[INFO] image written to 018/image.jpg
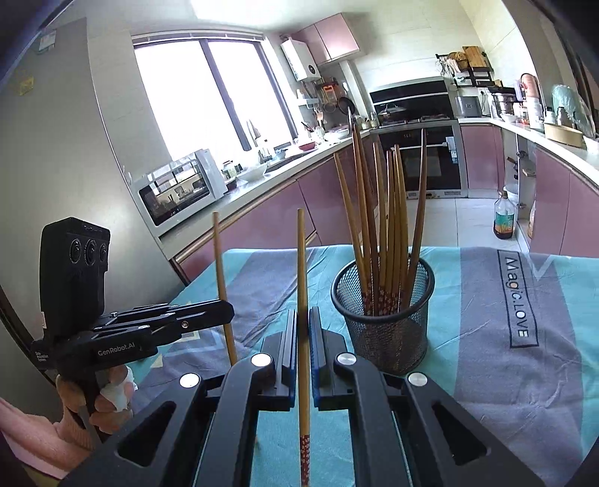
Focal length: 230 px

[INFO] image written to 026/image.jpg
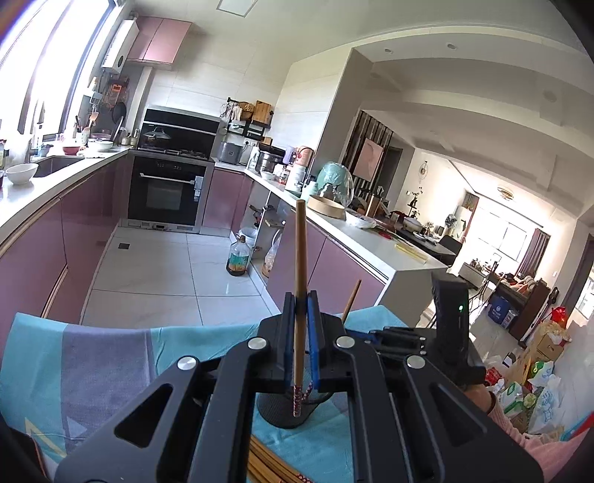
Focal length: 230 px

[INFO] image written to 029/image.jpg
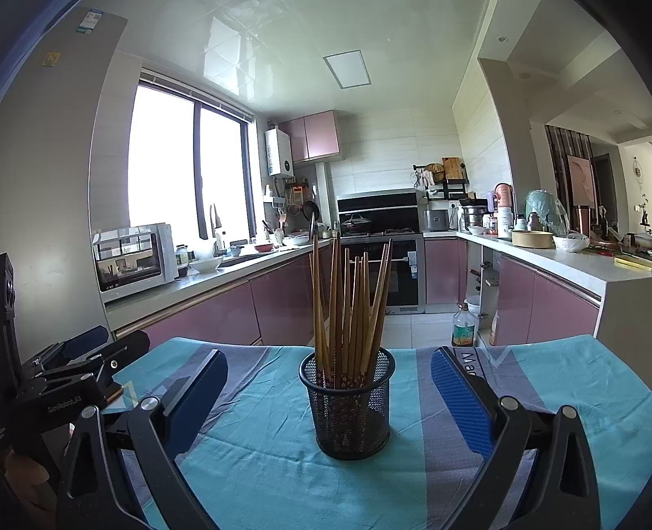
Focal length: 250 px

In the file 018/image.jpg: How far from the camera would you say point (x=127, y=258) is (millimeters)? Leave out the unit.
496
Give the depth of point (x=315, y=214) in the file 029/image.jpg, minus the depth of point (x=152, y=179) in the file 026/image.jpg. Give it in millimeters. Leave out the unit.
887
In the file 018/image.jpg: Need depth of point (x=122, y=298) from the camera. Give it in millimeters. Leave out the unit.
479
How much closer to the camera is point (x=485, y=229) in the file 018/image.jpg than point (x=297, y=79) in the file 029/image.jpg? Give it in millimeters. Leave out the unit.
300
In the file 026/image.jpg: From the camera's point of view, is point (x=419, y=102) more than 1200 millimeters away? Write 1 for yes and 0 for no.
1
